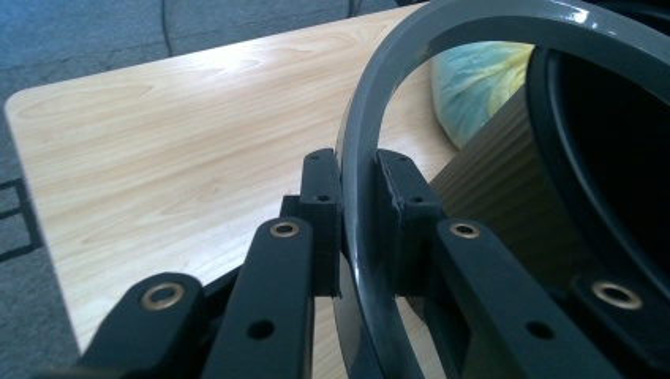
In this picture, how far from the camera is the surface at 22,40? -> 108.8 cm
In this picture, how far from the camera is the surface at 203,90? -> 44.3 cm
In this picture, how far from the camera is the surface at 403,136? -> 49.0 cm
